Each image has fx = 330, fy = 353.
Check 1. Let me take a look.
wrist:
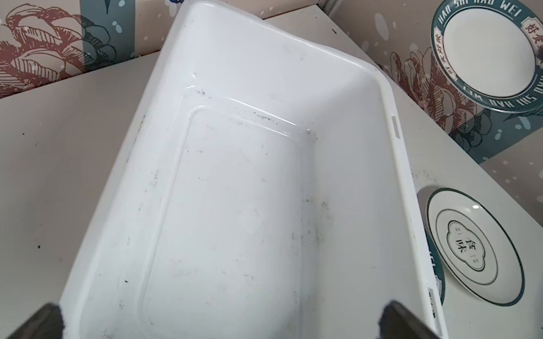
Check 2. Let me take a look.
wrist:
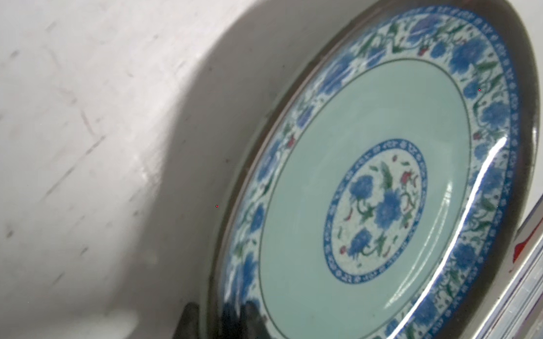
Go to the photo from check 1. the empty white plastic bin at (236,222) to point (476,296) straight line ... 39.6 cm
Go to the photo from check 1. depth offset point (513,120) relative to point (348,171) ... 27.9 cm
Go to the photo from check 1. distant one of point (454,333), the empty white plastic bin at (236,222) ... Point (454,333)
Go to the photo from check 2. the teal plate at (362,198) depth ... 12.3 cm
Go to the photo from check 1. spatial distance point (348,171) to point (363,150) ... 3.4 cm
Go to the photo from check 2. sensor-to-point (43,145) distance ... 6.1 cm
